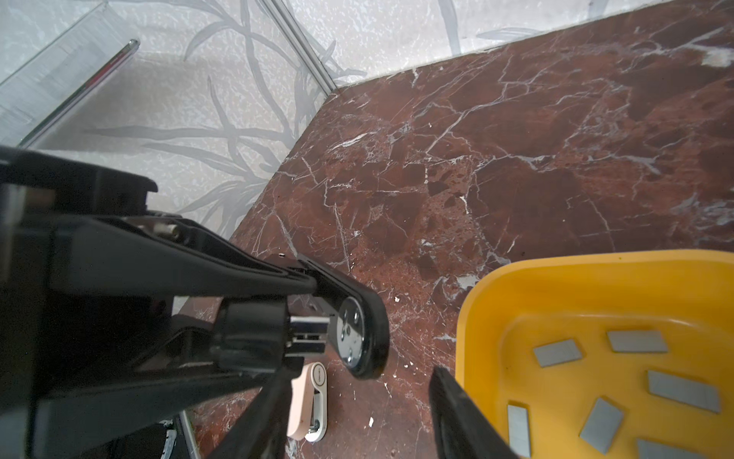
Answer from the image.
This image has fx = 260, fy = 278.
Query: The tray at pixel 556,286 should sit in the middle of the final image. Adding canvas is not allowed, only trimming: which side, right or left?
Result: left
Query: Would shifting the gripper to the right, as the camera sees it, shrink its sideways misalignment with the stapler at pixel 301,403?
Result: no
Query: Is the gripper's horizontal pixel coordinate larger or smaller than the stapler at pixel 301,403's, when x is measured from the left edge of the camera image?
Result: larger
